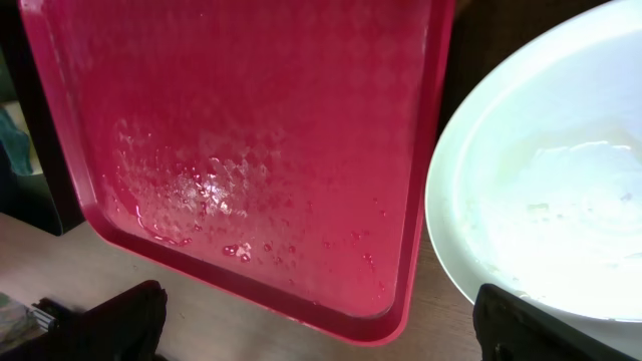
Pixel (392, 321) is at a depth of 0.256 m.
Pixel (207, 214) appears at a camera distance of 0.325 m.
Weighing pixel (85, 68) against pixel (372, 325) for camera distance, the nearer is pixel (372, 325).
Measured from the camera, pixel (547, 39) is 0.134 m away.
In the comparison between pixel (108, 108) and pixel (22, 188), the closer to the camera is pixel (108, 108).
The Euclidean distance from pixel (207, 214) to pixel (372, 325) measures 0.187 m.
